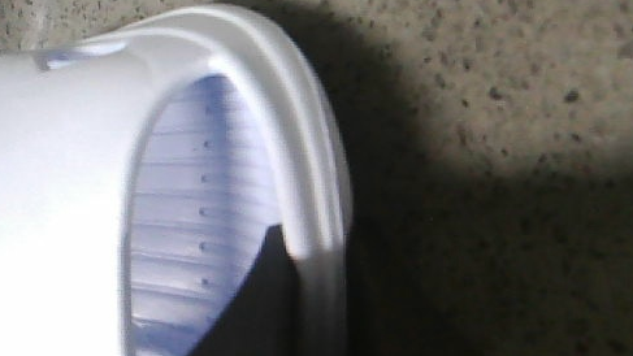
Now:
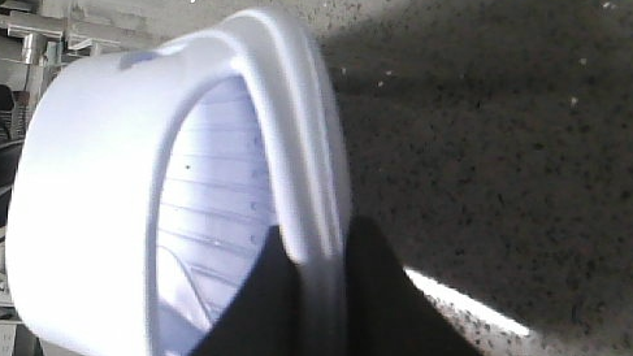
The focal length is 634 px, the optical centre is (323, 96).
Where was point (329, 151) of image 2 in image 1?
moved
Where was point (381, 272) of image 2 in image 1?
on the gripper
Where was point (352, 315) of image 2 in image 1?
on the gripper
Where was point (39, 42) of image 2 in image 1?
out of view
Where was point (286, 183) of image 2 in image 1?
moved
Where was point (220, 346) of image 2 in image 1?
on the gripper
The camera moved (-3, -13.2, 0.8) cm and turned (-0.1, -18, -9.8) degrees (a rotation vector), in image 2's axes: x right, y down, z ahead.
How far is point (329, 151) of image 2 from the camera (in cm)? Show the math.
Match in image 1: it moved, so can't triangulate
Depth ≈ 10.9 cm
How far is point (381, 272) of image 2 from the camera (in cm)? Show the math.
Match in image 1: it moves with the camera, so can't triangulate
Depth ≈ 9.2 cm
